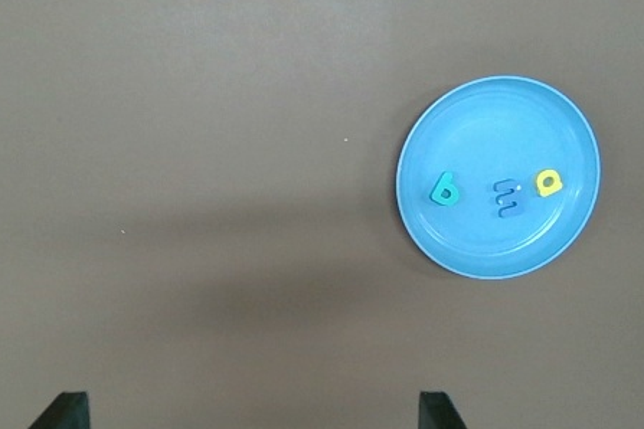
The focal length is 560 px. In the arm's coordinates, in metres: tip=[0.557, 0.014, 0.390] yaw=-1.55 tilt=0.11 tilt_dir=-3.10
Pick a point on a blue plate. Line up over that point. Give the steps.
Blue plate: at (499, 161)
Going straight down, the gripper lands at: (279, 176)
Error right in the picture ≈ 0.215 m
Error up in the picture ≈ 0.010 m
Picture right, in the arm's axes = (cos(yaw), sin(yaw)) = (cos(-1.55), sin(-1.55)) = (0.021, -1.000)
Picture up, in the arm's axes = (-sin(yaw), cos(yaw)) = (1.000, 0.021)
Move = error right × picture right + error up × picture up = 0.215 × (0.021, -1.000) + 0.010 × (1.000, 0.021) = (0.015, -0.215) m
New position = tip + move = (0.557, 0.014) + (0.015, -0.215) = (0.572, -0.201) m
Length of the move = √(0.015² + (-0.215)²) = 0.216 m
Lined up before the move (within 0.02 m)? 0.216 ≥ 0.02, so no
